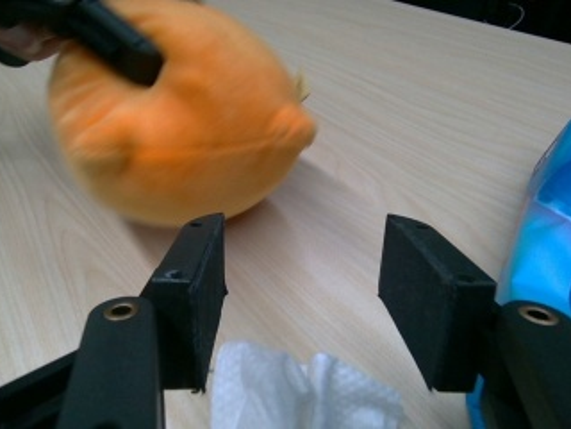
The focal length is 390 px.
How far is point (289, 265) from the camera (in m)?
0.220
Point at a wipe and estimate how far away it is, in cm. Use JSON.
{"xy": [298, 388], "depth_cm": 13.2}
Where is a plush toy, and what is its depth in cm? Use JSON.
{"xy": [182, 134], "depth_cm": 16.9}
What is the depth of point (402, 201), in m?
0.254
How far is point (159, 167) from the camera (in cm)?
17.0
